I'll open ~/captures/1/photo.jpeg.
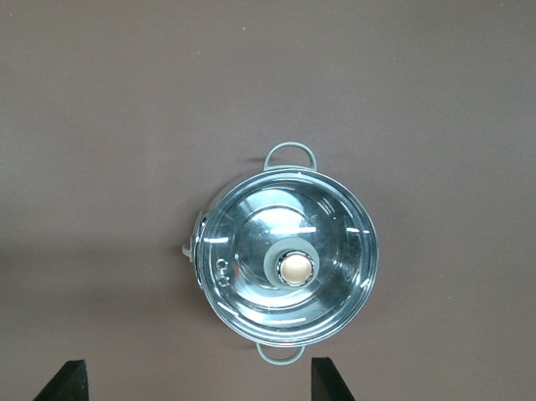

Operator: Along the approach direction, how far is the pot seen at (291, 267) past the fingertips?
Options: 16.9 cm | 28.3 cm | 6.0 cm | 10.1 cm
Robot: 28.3 cm
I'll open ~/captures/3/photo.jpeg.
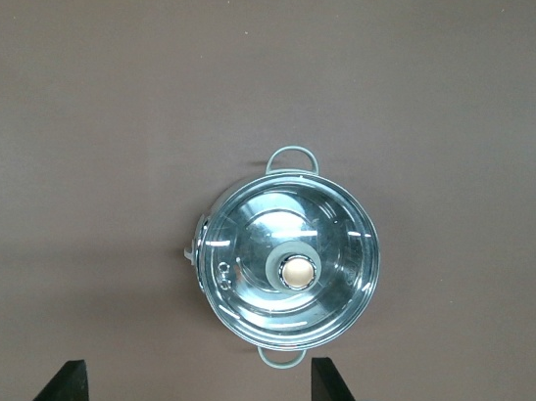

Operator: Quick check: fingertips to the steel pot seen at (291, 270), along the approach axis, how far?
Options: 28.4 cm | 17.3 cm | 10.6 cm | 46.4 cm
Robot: 28.4 cm
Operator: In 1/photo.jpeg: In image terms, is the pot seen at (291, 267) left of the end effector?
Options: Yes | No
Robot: No
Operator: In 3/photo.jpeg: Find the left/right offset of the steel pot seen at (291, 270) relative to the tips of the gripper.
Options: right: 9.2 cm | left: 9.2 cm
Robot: right: 9.2 cm
